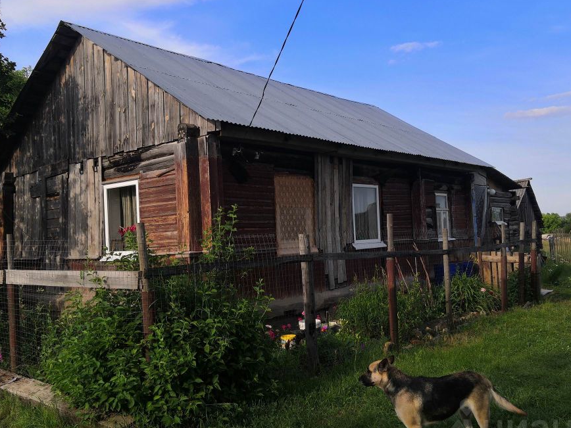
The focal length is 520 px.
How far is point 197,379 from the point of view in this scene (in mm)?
4211

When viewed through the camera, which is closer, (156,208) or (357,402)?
(357,402)

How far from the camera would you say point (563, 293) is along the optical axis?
1158cm

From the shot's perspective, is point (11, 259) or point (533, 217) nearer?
point (11, 259)

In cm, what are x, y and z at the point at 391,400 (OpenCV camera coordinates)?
(78, 138, 383)

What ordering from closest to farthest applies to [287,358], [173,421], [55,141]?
[173,421]
[287,358]
[55,141]

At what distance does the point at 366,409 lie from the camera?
4610mm

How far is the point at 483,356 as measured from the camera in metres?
6.18

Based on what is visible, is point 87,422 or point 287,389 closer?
point 87,422

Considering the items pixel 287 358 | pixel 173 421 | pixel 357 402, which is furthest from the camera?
pixel 287 358

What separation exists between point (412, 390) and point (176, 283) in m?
2.22

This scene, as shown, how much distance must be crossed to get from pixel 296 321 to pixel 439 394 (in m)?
5.66

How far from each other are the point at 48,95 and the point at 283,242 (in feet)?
20.7

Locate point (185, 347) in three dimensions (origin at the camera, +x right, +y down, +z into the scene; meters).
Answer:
(-0.82, 1.10, 4.25)

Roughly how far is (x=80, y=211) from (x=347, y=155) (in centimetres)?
550

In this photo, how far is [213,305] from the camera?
15.3ft

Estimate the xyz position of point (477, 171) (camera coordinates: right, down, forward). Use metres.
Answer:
(5.73, -1.25, 15.60)

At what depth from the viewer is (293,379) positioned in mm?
5446

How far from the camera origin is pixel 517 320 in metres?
8.47

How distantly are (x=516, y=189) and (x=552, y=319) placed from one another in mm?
13169

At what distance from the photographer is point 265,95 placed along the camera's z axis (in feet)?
39.9

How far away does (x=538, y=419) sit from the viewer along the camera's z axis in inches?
167

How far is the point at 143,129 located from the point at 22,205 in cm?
484
